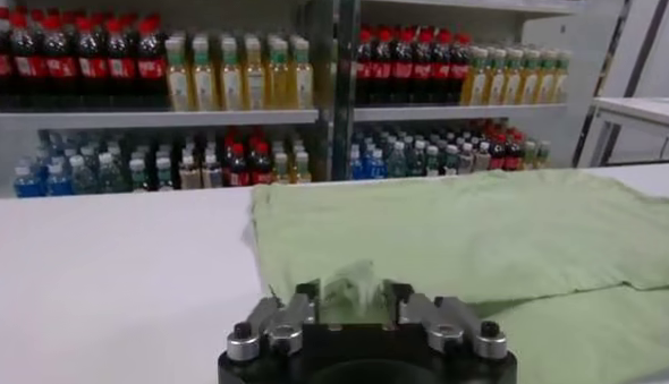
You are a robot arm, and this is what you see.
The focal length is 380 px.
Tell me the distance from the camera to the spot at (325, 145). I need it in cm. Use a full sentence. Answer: By my estimate, the spot at (325, 145) is 116.0 cm from the camera.
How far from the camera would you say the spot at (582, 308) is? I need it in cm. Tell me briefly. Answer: The spot at (582, 308) sits 30.0 cm from the camera.
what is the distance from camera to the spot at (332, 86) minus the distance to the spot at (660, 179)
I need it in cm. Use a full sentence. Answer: Depth-wise, the spot at (332, 86) exceeds the spot at (660, 179) by 47.1 cm.
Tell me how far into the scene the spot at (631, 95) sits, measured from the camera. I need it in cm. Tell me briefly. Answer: The depth at the spot at (631, 95) is 226.6 cm.
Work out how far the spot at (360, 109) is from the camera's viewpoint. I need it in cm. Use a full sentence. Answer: The distance between the lens and the spot at (360, 109) is 119.2 cm.
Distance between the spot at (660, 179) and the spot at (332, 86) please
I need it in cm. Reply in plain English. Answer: Straight-line distance, the spot at (660, 179) to the spot at (332, 86): 76.0 cm.
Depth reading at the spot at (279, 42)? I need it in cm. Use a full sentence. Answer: In camera coordinates, the spot at (279, 42) has a depth of 109.9 cm.
